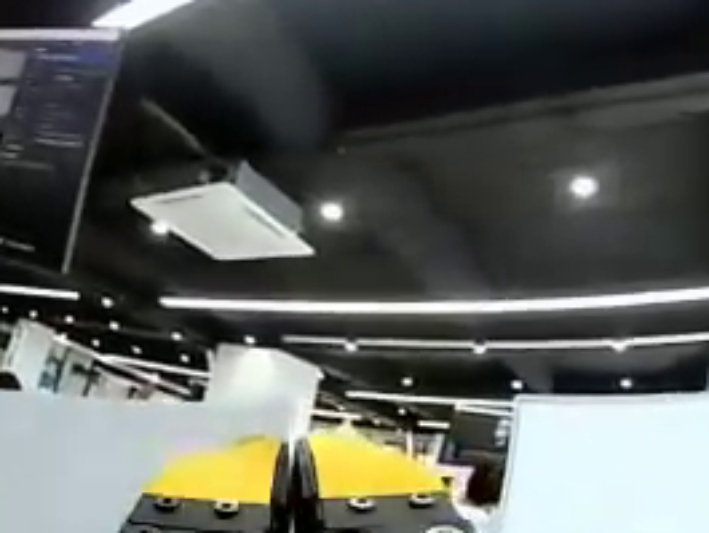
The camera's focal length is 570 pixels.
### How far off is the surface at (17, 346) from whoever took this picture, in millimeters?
It's roughly 4669 millimeters from the lens.

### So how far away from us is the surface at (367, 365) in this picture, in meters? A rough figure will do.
Its depth is about 5.76 meters.

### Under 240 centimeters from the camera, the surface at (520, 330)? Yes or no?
No.

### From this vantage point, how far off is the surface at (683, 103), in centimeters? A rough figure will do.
Somewhere near 249 centimeters.

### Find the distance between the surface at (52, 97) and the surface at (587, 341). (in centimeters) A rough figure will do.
The distance is about 547 centimeters.

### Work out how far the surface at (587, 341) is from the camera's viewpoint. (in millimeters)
Somewhere near 5308 millimeters.

